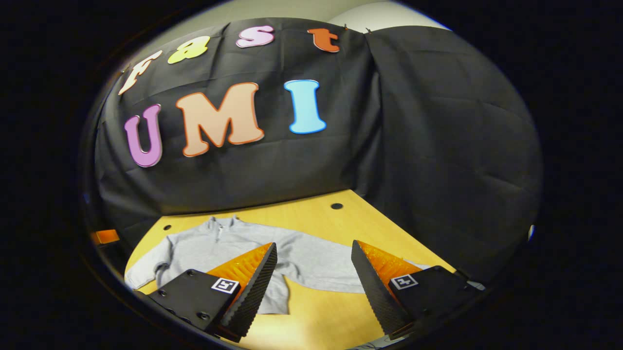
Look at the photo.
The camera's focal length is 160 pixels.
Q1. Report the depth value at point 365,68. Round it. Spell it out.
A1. twenty-seven inches

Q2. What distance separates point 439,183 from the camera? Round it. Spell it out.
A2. twenty-four inches

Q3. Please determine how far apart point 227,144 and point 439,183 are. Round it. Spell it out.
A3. forty inches

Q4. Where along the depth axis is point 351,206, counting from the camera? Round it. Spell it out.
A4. twenty-six inches

